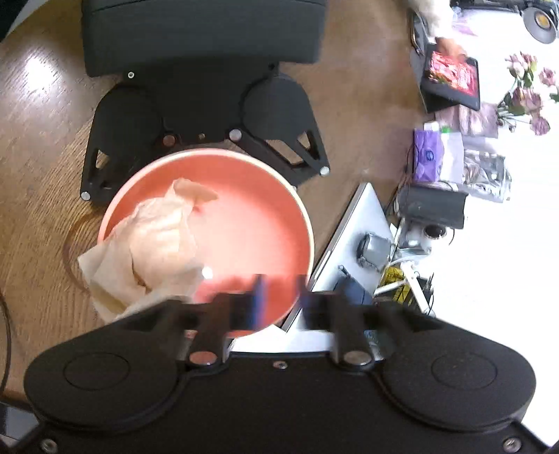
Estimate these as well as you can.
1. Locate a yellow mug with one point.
Yellow mug not found.
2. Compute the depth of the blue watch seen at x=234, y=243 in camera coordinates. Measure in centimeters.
Blue watch not visible.
3. Please tell me the depth of the spot at pixel x=349, y=17 as seen from the camera. Measure in centimeters.
34.9 cm.
